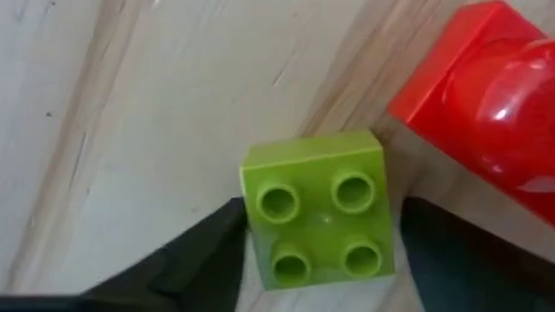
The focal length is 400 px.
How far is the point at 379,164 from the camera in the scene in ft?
0.277

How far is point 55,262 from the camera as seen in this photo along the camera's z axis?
11.7cm

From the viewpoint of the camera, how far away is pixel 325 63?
0.096 m

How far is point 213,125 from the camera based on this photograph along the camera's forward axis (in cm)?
10.2

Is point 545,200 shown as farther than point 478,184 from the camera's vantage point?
No

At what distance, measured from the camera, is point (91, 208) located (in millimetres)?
111

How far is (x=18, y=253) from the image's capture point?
0.383ft

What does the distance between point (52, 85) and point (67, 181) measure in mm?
26

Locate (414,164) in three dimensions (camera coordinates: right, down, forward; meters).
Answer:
(0.036, 0.002, 0.102)

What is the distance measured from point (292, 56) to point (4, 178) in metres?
0.084

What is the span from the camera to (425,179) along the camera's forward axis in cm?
10.3

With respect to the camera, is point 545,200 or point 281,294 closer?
point 545,200

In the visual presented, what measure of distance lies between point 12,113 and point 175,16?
0.050 meters

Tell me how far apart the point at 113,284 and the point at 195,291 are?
0.013 meters

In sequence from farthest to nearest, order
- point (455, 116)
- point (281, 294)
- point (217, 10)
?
1. point (281, 294)
2. point (217, 10)
3. point (455, 116)

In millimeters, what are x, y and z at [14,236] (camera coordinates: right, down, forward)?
(-75, 23, 115)

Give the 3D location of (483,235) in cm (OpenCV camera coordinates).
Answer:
(4.2, 1.6, 7.9)

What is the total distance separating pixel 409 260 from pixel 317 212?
0.101 ft

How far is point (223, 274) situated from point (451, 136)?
0.173 ft

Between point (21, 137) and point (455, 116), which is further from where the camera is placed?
point (21, 137)

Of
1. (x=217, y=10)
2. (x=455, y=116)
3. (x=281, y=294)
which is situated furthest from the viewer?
(x=281, y=294)

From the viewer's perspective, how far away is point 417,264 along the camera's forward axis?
0.095 m

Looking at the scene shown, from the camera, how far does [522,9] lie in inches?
3.52
